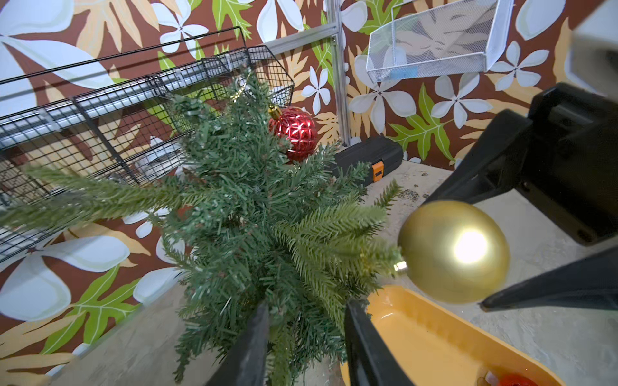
Input: For the gold ornament located at 451,242 to have a smaller x coordinate than the red faceted ornament located at 293,125, which way must the x-axis increase across the image: right or left?
Output: left
Input: Suppose the lens faces south horizontally: is the yellow tray located at 445,353 more to the west or east of the image centre?
Output: west
Input: If a depth map placed the red faceted ornament located at 293,125 at the distance where the gold ornament located at 451,242 really is, would the mapped distance for the red faceted ornament located at 293,125 be too high or too low?
Output: too low
Input: Moving from the gold ornament located at 451,242 to the red faceted ornament located at 293,125, does the horizontal pixel coordinate increase?
Output: no
Input: With focus locked on the red faceted ornament located at 293,125, does the gold ornament located at 451,242 sit behind the focus or in front of the focus?
Output: in front of the focus
